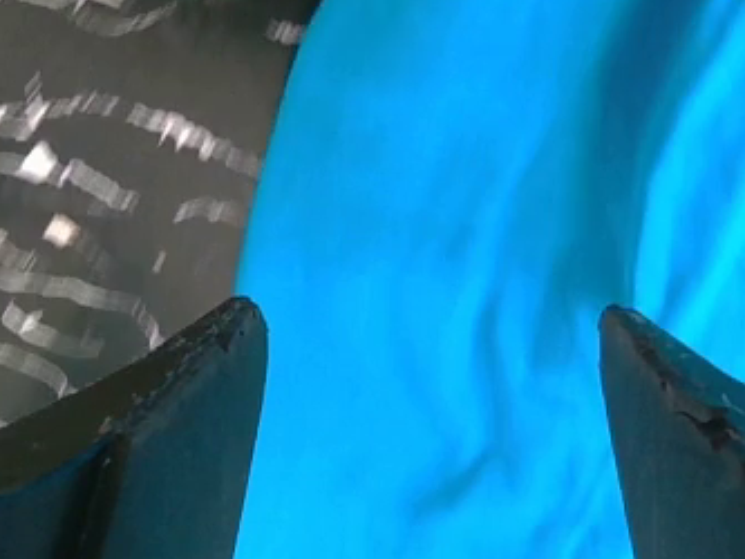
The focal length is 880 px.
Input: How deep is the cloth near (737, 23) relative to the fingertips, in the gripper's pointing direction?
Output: approximately 6.5 cm
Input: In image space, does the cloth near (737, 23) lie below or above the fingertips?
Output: above
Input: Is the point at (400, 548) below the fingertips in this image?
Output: yes
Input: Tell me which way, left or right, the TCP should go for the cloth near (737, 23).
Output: right
